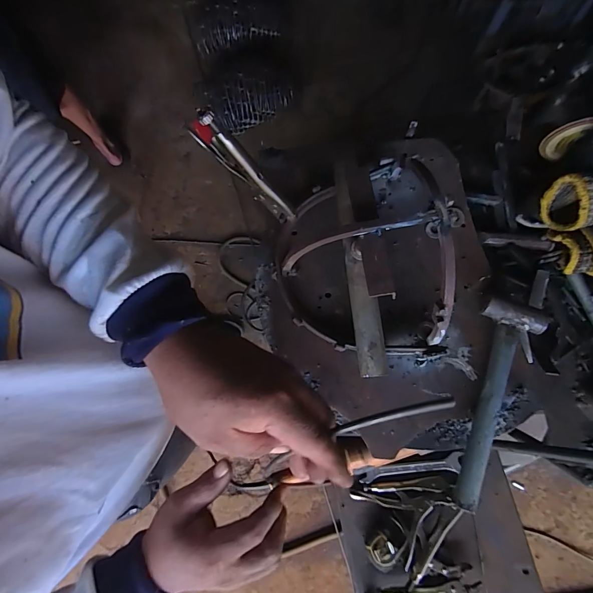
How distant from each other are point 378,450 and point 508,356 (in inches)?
7.39

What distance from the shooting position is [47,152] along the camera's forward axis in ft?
0.78

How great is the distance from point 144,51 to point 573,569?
99.14 inches

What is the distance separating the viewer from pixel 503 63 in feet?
4.85

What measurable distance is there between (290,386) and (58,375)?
0.14 meters

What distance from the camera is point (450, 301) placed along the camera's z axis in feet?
1.20

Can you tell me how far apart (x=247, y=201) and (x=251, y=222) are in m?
0.09

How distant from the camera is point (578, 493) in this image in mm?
1147

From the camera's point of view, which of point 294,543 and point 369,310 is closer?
point 369,310

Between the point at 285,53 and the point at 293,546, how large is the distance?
6.434ft

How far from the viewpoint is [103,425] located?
0.859 feet

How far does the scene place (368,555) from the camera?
63.6 cm

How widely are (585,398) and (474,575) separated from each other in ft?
1.28

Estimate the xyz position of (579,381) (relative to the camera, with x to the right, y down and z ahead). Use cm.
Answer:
(37.0, 11.1, 46.5)

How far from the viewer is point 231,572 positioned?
0.29 m

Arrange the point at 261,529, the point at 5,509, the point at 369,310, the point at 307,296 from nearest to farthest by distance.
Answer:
the point at 5,509
the point at 261,529
the point at 369,310
the point at 307,296

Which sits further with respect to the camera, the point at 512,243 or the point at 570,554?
the point at 570,554

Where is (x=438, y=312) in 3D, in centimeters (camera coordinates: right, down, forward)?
(14.7, 1.6, 36.6)

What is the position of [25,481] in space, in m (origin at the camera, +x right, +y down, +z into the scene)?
(-0.151, 0.103, 0.198)

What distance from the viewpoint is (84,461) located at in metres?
0.24

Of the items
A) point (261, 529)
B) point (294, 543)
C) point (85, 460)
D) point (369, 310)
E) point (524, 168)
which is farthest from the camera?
point (294, 543)

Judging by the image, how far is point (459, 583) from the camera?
0.61 metres

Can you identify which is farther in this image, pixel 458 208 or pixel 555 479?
pixel 555 479
